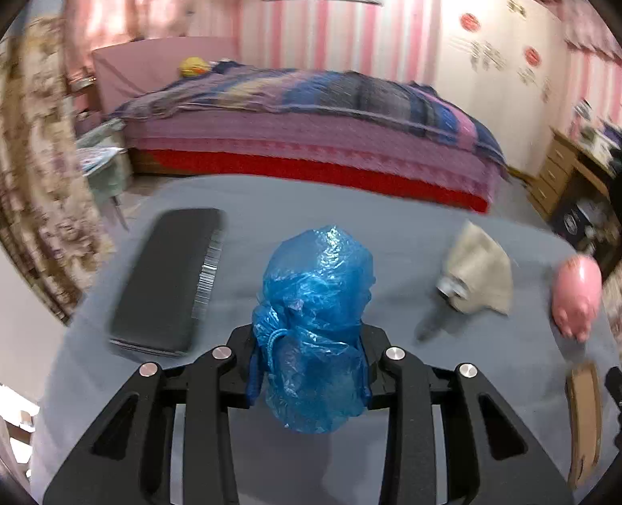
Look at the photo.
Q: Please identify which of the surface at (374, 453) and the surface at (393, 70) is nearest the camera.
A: the surface at (374, 453)
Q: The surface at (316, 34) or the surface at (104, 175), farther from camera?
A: the surface at (316, 34)
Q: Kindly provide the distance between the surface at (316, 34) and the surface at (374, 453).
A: 312.4 cm
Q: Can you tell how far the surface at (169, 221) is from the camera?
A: 22.3 cm
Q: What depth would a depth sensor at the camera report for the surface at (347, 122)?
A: 87.8 cm
